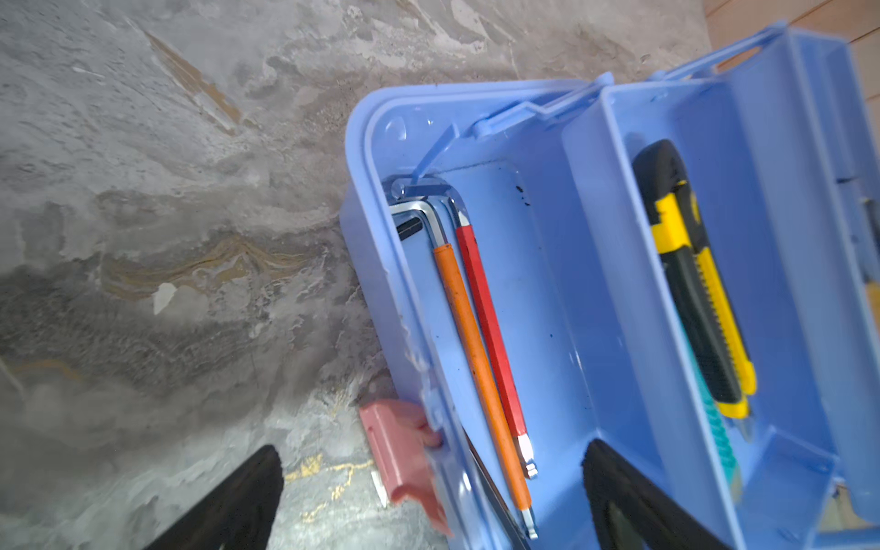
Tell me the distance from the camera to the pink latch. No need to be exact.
6 inches
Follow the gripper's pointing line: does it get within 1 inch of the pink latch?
no
